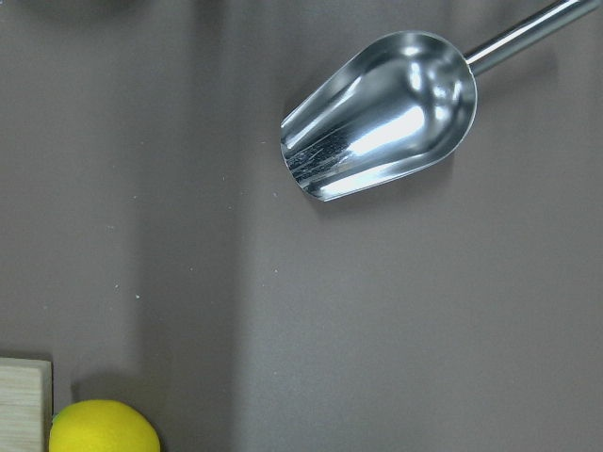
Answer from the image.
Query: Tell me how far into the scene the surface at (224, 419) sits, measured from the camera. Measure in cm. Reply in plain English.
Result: The surface at (224, 419) appears at a camera distance of 37.2 centimeters.
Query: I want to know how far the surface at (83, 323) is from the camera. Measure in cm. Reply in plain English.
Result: From the lens, the surface at (83, 323) is about 36.8 centimeters away.
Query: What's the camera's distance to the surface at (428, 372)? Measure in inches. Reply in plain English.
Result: Looking through the camera, the surface at (428, 372) is about 14.4 inches away.
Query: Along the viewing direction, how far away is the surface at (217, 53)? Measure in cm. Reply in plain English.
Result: Looking through the camera, the surface at (217, 53) is about 35.0 centimeters away.
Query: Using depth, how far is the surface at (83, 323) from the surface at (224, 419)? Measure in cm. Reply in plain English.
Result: The direct distance between the surface at (83, 323) and the surface at (224, 419) works out to 14.5 centimeters.
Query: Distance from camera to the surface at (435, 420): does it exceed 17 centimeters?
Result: Yes
